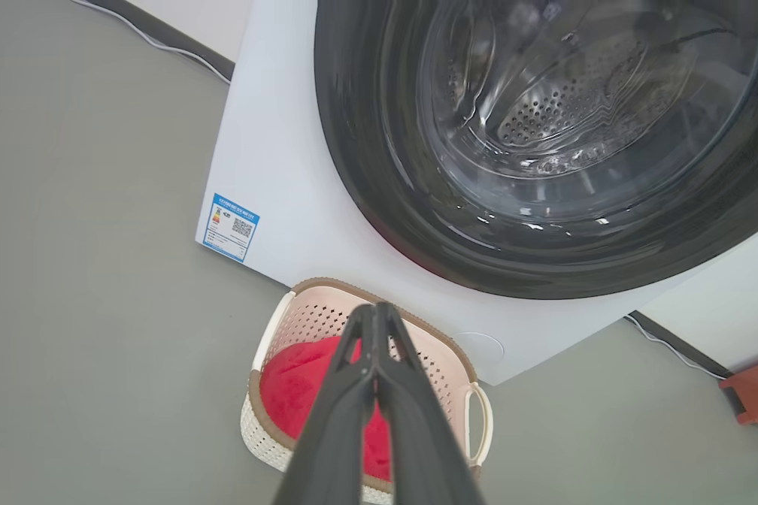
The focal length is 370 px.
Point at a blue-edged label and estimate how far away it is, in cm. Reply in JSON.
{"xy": [232, 220], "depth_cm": 58.4}
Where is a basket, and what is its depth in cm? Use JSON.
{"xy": [312, 310], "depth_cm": 57.5}
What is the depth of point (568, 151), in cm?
44.7
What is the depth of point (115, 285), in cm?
55.4
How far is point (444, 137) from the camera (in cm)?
44.4
